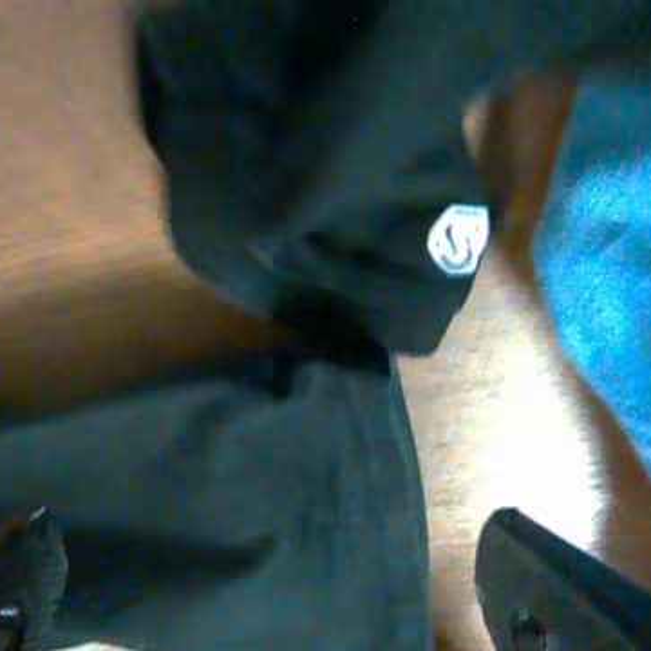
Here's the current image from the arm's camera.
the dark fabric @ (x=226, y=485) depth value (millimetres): 196
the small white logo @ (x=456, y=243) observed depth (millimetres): 159
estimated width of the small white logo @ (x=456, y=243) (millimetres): 17
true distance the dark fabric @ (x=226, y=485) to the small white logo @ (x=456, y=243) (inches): 4
